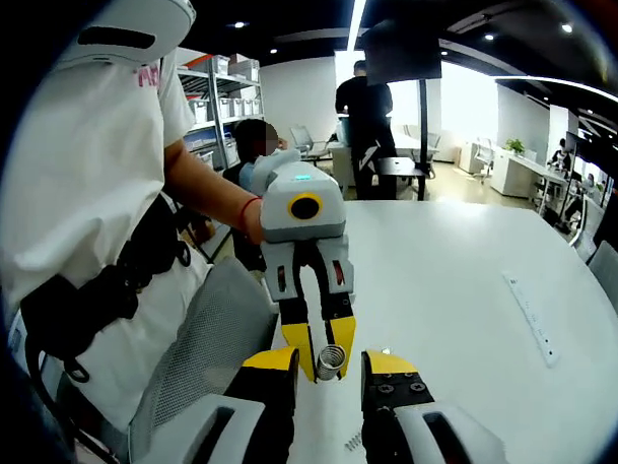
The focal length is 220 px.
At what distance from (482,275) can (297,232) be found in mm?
511

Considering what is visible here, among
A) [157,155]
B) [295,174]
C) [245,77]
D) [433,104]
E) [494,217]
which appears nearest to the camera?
[295,174]

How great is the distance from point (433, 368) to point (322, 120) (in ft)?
13.933

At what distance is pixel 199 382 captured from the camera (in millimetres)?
229

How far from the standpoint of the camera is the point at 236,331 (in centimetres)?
33.2

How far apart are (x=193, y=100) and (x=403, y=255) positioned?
183.1 centimetres

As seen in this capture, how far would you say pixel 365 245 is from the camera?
579 millimetres

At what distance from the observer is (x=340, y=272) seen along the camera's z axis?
18.7cm

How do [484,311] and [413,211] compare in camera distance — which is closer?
[484,311]

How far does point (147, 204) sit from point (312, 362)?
0.749ft

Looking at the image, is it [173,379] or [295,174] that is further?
[173,379]

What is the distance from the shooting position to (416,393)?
0.182ft

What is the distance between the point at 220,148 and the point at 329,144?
1183 mm

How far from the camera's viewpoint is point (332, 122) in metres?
3.749

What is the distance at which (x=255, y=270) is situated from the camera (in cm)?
111.3

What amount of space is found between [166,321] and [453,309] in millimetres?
496

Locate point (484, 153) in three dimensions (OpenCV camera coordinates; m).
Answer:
(3.262, -1.581, 2.872)

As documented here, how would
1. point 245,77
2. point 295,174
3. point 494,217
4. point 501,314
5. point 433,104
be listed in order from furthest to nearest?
point 433,104 → point 245,77 → point 494,217 → point 501,314 → point 295,174

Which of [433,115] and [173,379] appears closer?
[173,379]

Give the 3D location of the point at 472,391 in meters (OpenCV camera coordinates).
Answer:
(0.265, 0.258, 0.200)

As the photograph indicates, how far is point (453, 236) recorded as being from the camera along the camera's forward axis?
567mm

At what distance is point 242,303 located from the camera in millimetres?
366

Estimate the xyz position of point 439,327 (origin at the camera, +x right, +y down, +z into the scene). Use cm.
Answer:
(25.0, 18.0, 32.8)
